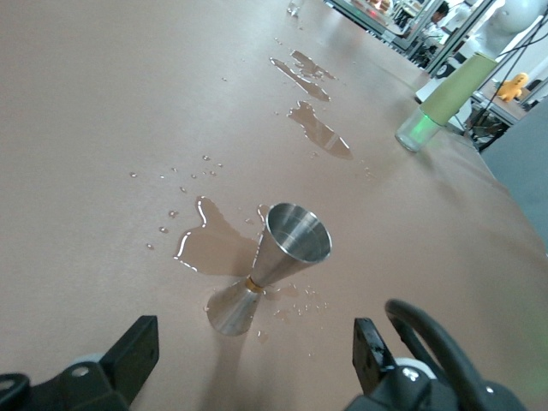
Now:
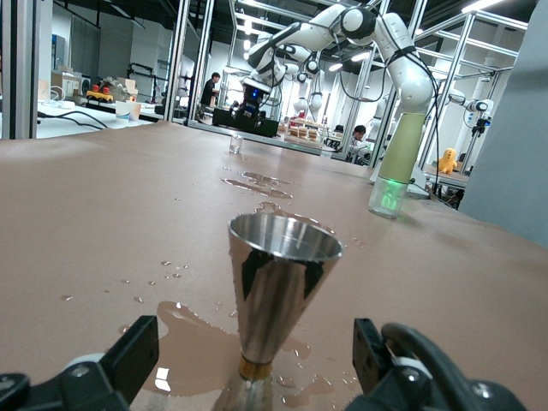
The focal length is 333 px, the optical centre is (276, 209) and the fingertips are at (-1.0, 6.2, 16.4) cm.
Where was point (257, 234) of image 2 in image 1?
[283, 214]
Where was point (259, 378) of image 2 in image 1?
[255, 291]
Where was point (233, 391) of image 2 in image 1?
[238, 292]
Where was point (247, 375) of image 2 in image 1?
[249, 287]
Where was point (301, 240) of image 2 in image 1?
[312, 229]
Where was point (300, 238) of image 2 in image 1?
[312, 227]
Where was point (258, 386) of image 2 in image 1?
[253, 295]
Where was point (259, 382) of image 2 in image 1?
[255, 293]
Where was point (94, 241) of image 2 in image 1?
[150, 118]
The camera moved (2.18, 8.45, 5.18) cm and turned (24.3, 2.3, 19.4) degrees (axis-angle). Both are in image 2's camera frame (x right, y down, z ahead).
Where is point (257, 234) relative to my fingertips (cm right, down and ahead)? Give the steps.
Same point in image 1: (283, 214)
Lens distortion: small
Corrected for the turn = (283, 214) rotated by (-24.3, -2.3, -19.4) degrees = (297, 362)
Parallax in y = 362 - 234 = 128 px
Pixels from centre = 362 - 209 = 153 px
Depth = (focal length * move down - pixels from centre * move ahead) / parallax = (333 * 8.45 - 153 * 5.18) / 128 = (2813.85 - 792.54) / 128 = 2021.31 / 128 = 15.8 cm
Right of the camera = (x - centre x) * depth / focal length = (257 - 276) * 15.8 / 333 = -0.9 cm
Down from the camera = (y - centre y) * depth / focal length = (234 - 209) * 15.8 / 333 = 1.2 cm
Offset = (right, down, depth) - fingertips = (-0.9, 1.2, 15.8) - (-1.0, 6.2, 16.4) = (0.1, -5.0, -0.6) cm
Would closing now pinch that exact spot? no
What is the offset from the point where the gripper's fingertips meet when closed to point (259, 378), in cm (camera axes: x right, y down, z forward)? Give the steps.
Same point in image 1: (255, 291)
Lens distortion: small
Corrected for the turn = (255, 291) rotated by (-24.3, -2.3, -19.4) degrees = (298, 473)
Parallax in y = 473 - 378 = 95 px
Pixels from centre = 473 - 209 = 264 px
Depth = (focal length * move down - pixels from centre * move ahead) / parallax = (333 * 8.45 - 264 * 5.18) / 95 = (2813.85 - 1367.52) / 95 = 1446.33 / 95 = 15.2 cm
Right of the camera = (x - centre x) * depth / focal length = (259 - 276) * 15.2 / 333 = -0.8 cm
Down from the camera = (y - centre y) * depth / focal length = (378 - 209) * 15.2 / 333 = 7.7 cm
Offset = (right, down, depth) - fingertips = (-0.8, 7.7, 15.2) - (-1.0, 6.2, 16.4) = (0.2, 1.5, -1.2) cm
Would closing now pinch that exact spot? maybe
